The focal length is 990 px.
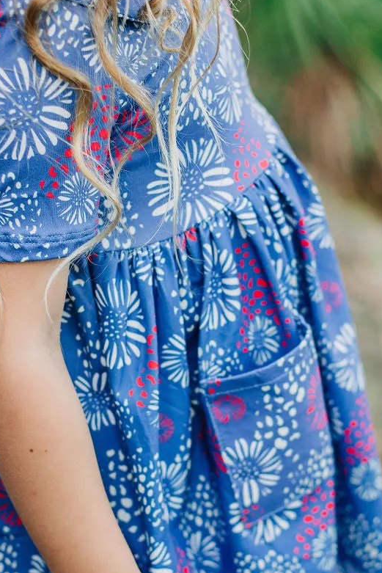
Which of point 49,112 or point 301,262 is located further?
point 301,262

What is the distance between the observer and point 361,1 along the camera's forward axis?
4.95m

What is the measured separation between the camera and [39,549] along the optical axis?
3.51ft

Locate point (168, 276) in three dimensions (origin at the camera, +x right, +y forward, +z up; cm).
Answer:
(-3, 118, 1)

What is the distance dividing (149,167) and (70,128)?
6.4 inches

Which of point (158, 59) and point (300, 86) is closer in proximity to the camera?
point (158, 59)

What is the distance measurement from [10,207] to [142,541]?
44 centimetres

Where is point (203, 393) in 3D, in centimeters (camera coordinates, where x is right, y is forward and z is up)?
(2, 121, -13)

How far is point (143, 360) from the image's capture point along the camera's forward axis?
117 centimetres

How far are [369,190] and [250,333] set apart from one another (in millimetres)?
4211

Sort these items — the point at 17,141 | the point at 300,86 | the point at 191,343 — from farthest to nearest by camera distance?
1. the point at 300,86
2. the point at 191,343
3. the point at 17,141

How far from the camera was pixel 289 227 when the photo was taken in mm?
1320

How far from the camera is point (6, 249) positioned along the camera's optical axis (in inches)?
40.0

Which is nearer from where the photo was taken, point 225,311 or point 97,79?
point 97,79

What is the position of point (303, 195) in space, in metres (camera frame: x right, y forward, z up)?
(0.15, 1.39, 0.12)

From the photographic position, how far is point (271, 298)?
50.0 inches

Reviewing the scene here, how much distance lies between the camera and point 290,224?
133 centimetres

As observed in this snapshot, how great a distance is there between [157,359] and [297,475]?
0.27m

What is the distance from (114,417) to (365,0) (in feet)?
13.8

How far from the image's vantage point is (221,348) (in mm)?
1222

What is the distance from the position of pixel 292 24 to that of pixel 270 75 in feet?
1.31

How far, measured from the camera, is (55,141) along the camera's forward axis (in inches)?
40.2

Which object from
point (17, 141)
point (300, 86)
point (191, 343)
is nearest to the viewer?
point (17, 141)
